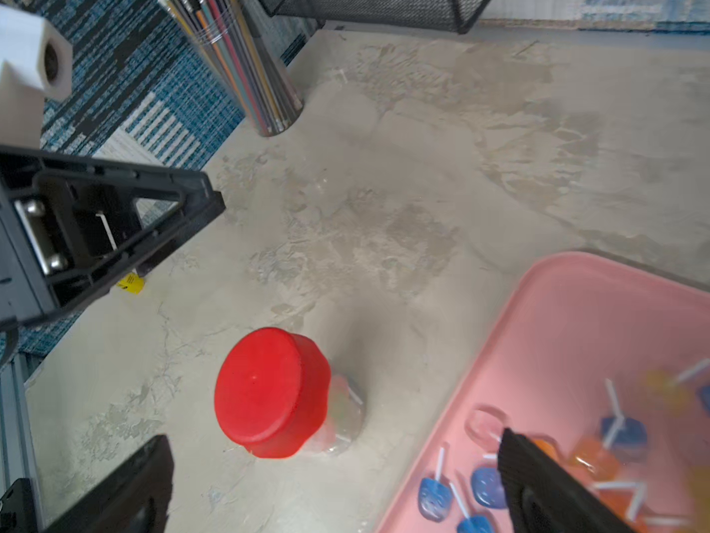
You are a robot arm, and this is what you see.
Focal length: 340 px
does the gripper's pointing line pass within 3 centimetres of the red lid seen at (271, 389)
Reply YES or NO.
NO
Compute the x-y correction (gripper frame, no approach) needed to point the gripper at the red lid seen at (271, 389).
3.9 centimetres to the left, 5.6 centimetres down
